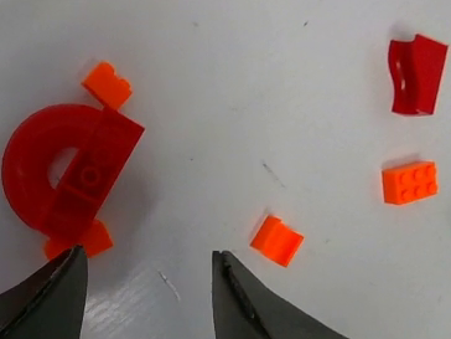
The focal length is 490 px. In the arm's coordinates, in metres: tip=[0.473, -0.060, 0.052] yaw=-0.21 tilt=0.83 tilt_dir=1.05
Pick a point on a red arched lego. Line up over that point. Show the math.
Red arched lego: pixel (62, 211)
Where the gripper would land: (118, 236)
Gap right in the image ≈ -0.023 m
Gap up in the image ≈ 0.012 m
Image right, in the arm's axes = (cos(yaw), sin(yaw)) = (cos(-0.21), sin(-0.21)) = (0.978, -0.208)
Image up, in the arm's axes = (-sin(yaw), cos(yaw)) = (0.208, 0.978)
Move = gap right × image right + gap up × image up = -0.023 × (0.978, -0.208) + 0.012 × (0.208, 0.978) = (-0.020, 0.017) m
Target = tip + move = (0.473, -0.060) + (-0.020, 0.017) = (0.453, -0.043) m
Length of the move = √((-0.020)² + 0.017²) = 0.026 m
Lined up to begin with (within 0.02 m)? 0.026 ≥ 0.02, so no
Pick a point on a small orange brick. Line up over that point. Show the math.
Small orange brick: pixel (112, 90)
Where the gripper would land: (118, 236)
Gap right in the image ≈ -0.004 m
Gap up in the image ≈ 0.055 m
Image right, in the arm's axes = (cos(yaw), sin(yaw)) = (cos(-0.21), sin(-0.21)) = (0.978, -0.208)
Image up, in the arm's axes = (-sin(yaw), cos(yaw)) = (0.208, 0.978)
Move = gap right × image right + gap up × image up = -0.004 × (0.978, -0.208) + 0.055 × (0.208, 0.978) = (0.008, 0.055) m
Target = tip + move = (0.473, -0.060) + (0.008, 0.055) = (0.481, -0.005) m
Length of the move = √(0.008² + 0.055²) = 0.056 m
Lined up to begin with (within 0.02 m)? 0.056 ≥ 0.02, so no
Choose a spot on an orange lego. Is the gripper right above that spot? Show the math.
Orange lego: pixel (409, 183)
Where the gripper would land: (118, 236)
Gap right in the image ≈ 0.137 m
Gap up in the image ≈ 0.019 m
Image right, in the arm's axes = (cos(yaw), sin(yaw)) = (cos(-0.21), sin(-0.21)) = (0.978, -0.208)
Image up, in the arm's axes = (-sin(yaw), cos(yaw)) = (0.208, 0.978)
Move = gap right × image right + gap up × image up = 0.137 × (0.978, -0.208) + 0.019 × (0.208, 0.978) = (0.138, -0.010) m
Target = tip + move = (0.473, -0.060) + (0.138, -0.010) = (0.611, -0.070) m
Length of the move = √(0.138² + (-0.010)²) = 0.138 m
Lined up (within 0.02 m)? 0.138 ≥ 0.02, so no
